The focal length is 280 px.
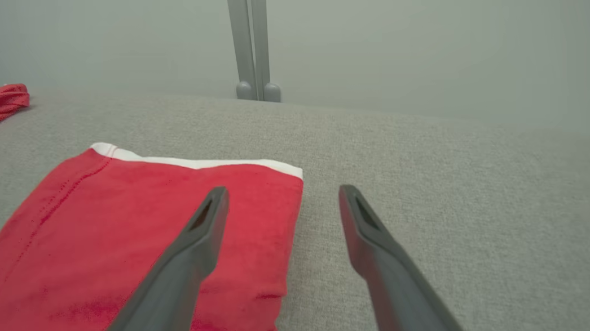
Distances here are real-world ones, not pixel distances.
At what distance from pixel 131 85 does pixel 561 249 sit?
2.791ft

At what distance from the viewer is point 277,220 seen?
6.10 inches

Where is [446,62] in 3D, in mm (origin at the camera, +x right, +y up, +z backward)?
(295, 201, -567)

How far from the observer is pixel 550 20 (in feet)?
1.63

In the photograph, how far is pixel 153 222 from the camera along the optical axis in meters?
0.15

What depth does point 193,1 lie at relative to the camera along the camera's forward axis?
56.0cm

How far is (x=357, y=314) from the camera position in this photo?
16.2 centimetres

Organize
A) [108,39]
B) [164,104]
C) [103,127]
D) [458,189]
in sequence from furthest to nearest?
[108,39] > [164,104] > [103,127] > [458,189]

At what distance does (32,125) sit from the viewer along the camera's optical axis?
303mm

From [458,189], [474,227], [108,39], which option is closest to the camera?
[474,227]

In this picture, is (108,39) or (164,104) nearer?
(164,104)

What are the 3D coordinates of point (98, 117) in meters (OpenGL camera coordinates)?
(-0.237, 0.058, -0.316)

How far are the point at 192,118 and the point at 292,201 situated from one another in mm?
204

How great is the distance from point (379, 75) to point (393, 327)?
0.60 meters

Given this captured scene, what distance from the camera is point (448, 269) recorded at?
0.608 ft

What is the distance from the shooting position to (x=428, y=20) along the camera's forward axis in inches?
20.60

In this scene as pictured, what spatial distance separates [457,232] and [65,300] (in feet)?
0.79

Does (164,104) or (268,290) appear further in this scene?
(164,104)

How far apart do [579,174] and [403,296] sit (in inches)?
12.07

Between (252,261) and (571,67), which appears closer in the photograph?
(252,261)

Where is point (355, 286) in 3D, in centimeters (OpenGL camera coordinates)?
(3.7, -7.6, -17.4)

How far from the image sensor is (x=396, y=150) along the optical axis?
28.0cm

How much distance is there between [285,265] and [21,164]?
0.29m
